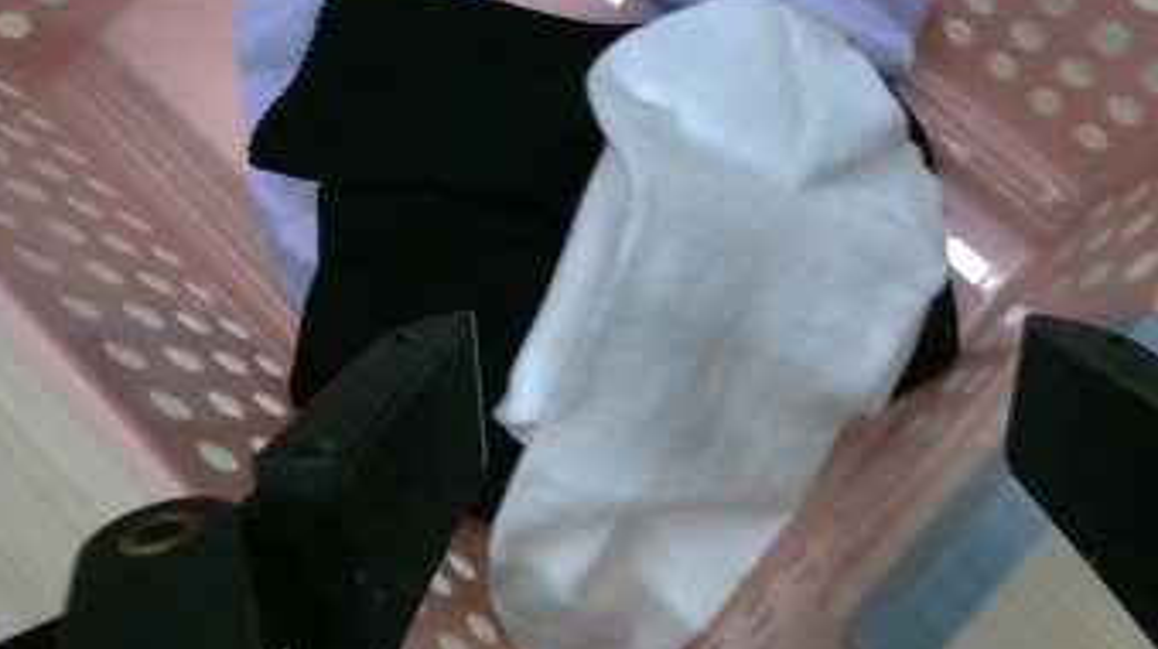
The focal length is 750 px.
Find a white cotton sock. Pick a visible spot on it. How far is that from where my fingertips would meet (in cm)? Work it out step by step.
Where the fingertips would meet: pixel (740, 353), depth ≈ 11.2 cm
White cotton sock: pixel (749, 274), depth ≈ 17.1 cm
Forward = object depth - fingertip depth = 17.1 - 11.2 = 5.9 cm
Right of the fingertips ≈ 0.7 cm
Down from the fingertips ≈ -1.5 cm
Distance = √(forward² + right² + down²) = √(5.9² + 0.7² + (-1.5)²) = 6.1 cm
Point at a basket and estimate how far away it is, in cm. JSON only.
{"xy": [1132, 90], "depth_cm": 17.2}
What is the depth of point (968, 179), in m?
0.21
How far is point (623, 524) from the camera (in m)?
0.18
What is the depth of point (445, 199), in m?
0.19
